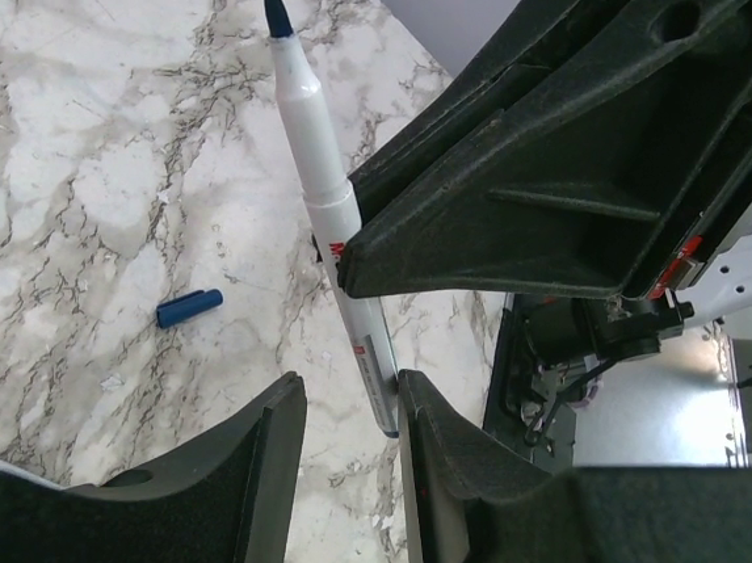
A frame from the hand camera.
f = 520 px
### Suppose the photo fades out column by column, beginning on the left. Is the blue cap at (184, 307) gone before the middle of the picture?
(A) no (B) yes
(B)

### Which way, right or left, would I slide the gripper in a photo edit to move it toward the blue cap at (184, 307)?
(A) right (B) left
(B)

